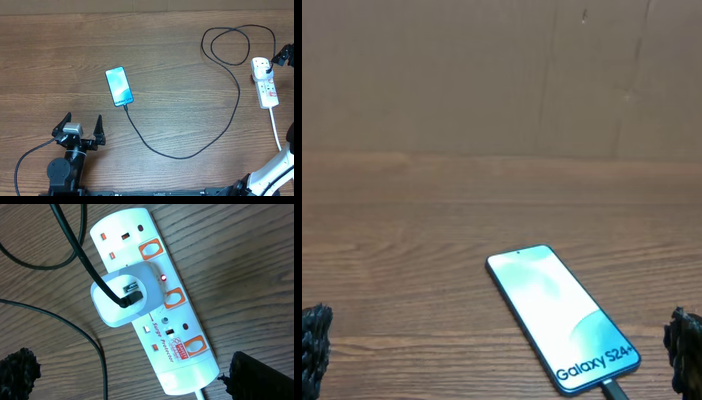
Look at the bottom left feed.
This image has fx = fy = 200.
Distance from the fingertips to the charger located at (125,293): 8.8 cm.
